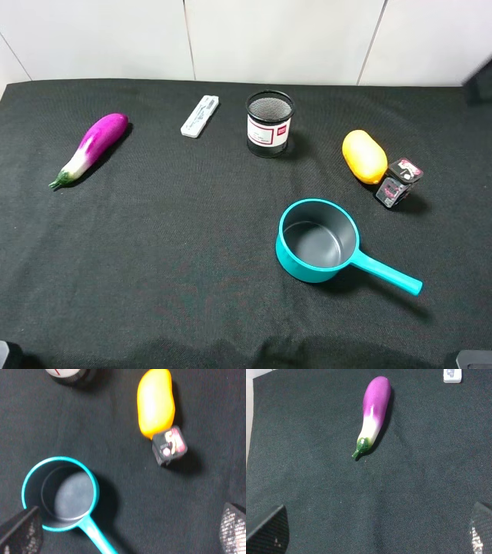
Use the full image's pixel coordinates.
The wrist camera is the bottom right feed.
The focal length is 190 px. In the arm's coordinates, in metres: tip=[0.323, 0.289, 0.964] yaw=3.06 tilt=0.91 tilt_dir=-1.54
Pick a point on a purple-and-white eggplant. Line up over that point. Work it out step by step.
Purple-and-white eggplant: pixel (374, 407)
Spot straight below the gripper: (389, 550)
Offset right in the picture ≈ -0.015 m
Offset up in the picture ≈ 0.248 m
Picture right, in the arm's axes = (cos(yaw), sin(yaw)) = (cos(3.06), sin(3.06)) = (-0.997, 0.082)
Picture up, in the arm's axes = (-sin(yaw), cos(yaw)) = (-0.082, -0.997)
Move = offset right × picture right + offset up × picture up = -0.015 × (-0.997, 0.082) + 0.248 × (-0.082, -0.997) = (-0.005, -0.248) m
New position = tip + move = (0.323, 0.289) + (-0.005, -0.248) = (0.318, 0.041) m
Length of the move = √((-0.005)² + (-0.248)²) = 0.248 m
Lined up to begin with (within 0.02 m)? 0.248 ≥ 0.02, so no
